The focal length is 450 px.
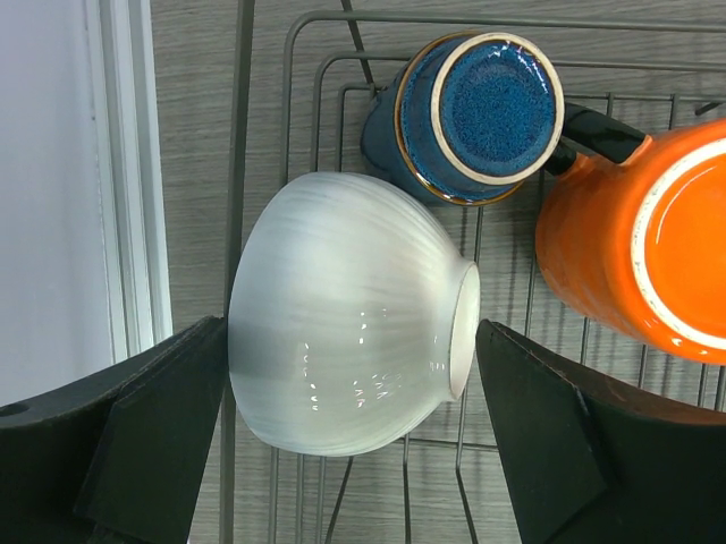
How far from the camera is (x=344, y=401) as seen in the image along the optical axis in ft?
0.478

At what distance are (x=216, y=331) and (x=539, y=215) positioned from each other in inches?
6.92

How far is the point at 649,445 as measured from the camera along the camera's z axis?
63 millimetres

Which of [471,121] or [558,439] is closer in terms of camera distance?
[558,439]

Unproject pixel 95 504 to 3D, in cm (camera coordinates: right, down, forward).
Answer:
(-4.4, 3.8, 7.3)

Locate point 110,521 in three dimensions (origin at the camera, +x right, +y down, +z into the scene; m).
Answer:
(-0.045, 0.044, 0.078)

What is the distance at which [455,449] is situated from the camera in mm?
268

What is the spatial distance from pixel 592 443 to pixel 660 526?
15 mm

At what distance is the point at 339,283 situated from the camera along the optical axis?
14.2 centimetres

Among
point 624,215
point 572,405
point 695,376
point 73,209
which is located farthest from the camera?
point 73,209

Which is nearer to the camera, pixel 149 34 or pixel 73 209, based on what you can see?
pixel 149 34

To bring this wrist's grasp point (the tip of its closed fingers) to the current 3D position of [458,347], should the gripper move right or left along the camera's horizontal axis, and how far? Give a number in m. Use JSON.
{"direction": "right", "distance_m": 0.038}

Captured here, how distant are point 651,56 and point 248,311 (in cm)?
25.0

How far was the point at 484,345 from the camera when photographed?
0.142 meters

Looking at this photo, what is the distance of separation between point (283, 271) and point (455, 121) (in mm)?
76

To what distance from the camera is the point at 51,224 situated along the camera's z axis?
0.883ft

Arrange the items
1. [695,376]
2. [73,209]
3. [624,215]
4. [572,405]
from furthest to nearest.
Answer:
[73,209] → [695,376] → [624,215] → [572,405]

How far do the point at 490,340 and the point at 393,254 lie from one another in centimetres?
4.1

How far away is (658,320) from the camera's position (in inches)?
5.75

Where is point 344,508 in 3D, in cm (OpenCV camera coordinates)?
(-1.2, 14.7, 27.7)

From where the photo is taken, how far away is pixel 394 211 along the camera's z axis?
16.0 centimetres

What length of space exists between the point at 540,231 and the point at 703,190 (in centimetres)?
8.6

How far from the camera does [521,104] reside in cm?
15.2

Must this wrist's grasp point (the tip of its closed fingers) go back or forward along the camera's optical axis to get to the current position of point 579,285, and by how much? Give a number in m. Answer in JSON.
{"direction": "forward", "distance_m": 0.033}

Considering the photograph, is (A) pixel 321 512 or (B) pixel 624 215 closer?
(B) pixel 624 215

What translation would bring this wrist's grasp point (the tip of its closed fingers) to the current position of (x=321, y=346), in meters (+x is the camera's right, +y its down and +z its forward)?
(-0.010, 0.004, -0.009)

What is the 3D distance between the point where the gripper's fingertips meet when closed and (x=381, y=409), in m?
0.029
